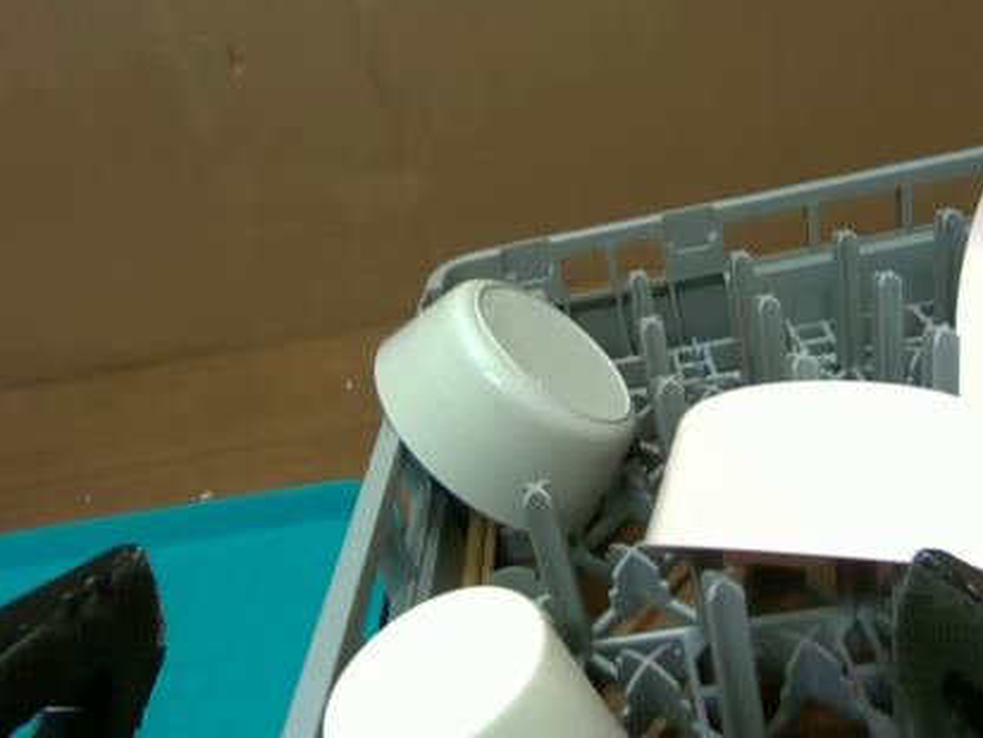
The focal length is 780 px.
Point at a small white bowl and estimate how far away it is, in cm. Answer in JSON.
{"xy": [502, 390], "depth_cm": 28.8}
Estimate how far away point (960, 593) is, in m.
0.082
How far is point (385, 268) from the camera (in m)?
0.636
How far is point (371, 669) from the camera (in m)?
0.184
